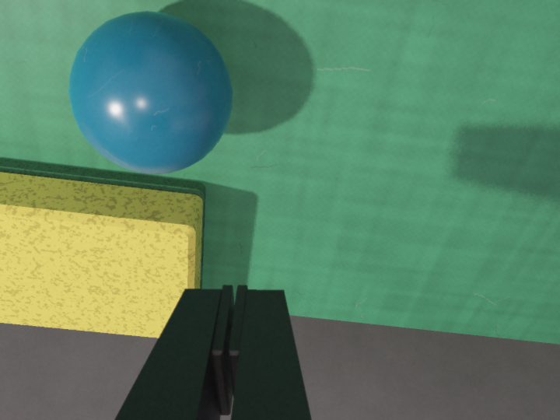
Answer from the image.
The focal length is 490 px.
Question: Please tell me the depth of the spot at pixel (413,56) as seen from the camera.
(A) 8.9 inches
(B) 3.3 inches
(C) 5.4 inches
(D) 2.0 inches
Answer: C

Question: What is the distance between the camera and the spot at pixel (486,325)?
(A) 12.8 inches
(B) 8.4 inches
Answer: B

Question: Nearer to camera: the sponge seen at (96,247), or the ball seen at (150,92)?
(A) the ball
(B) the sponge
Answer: A

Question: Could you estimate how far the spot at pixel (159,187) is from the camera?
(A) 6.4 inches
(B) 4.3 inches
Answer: A

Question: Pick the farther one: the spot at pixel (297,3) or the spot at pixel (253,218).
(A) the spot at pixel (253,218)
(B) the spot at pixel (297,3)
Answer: A

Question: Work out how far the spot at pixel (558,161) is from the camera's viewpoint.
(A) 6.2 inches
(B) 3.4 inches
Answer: A

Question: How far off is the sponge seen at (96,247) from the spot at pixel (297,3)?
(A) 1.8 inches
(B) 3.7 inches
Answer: B

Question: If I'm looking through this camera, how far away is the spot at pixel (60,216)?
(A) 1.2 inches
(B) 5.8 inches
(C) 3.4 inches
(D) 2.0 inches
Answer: B

